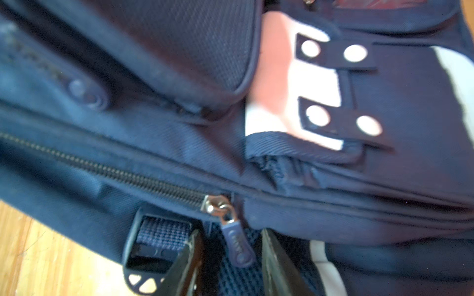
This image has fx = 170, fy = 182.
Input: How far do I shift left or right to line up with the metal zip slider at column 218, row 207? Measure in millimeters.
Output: Left: 5 millimeters
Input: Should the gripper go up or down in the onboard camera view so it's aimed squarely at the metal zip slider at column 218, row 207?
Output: Up
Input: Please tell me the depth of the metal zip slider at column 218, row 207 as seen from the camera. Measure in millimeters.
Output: 78 millimeters
